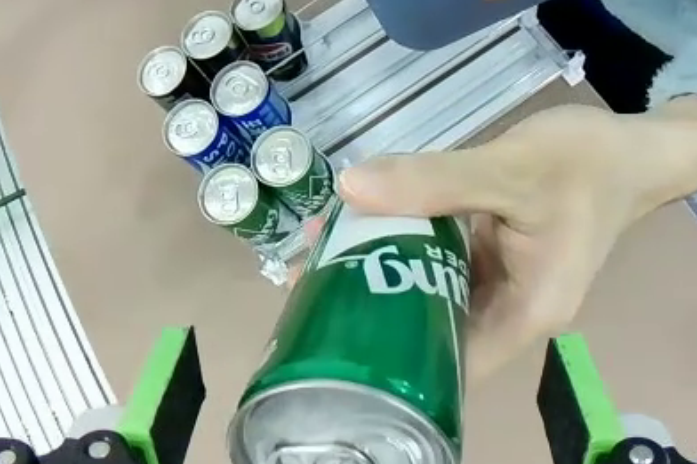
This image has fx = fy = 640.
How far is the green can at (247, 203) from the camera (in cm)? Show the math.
True span ~ 4.6 cm
Opposite edges: (225, 228), (264, 186)
Span in the image = sqrt((264 - 225)**2 + (228 - 186)**2) = 57 px
Depth = focal length * true span / span in the image = 640 * 4.6 / 57 = 51.6 cm
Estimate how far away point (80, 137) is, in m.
0.72
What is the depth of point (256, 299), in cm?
62.5
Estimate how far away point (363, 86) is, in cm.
66.7
